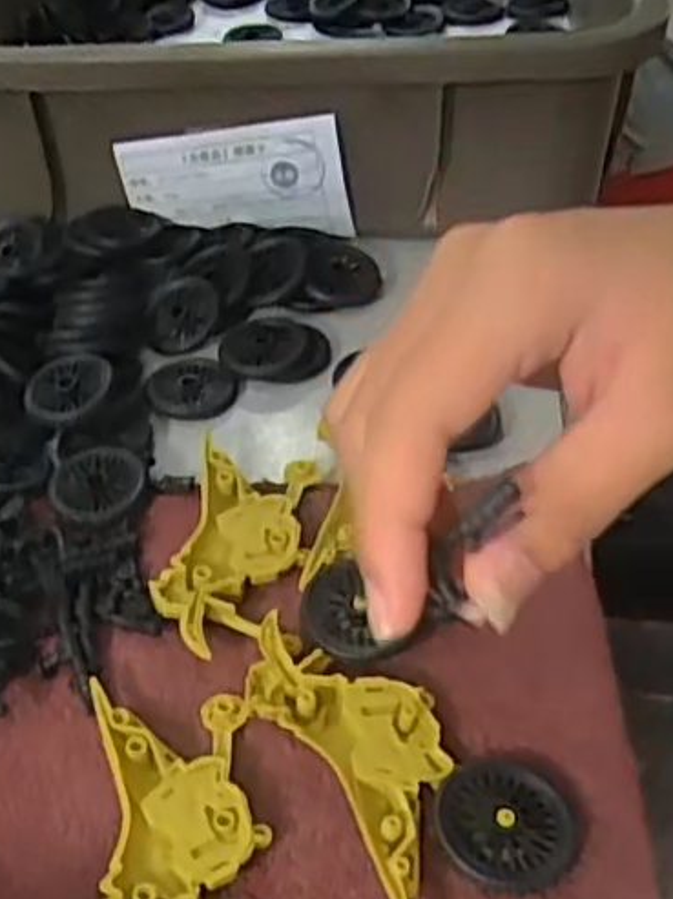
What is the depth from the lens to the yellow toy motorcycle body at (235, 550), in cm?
36.8
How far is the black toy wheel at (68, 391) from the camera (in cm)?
42.4
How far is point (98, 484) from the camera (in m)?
0.392
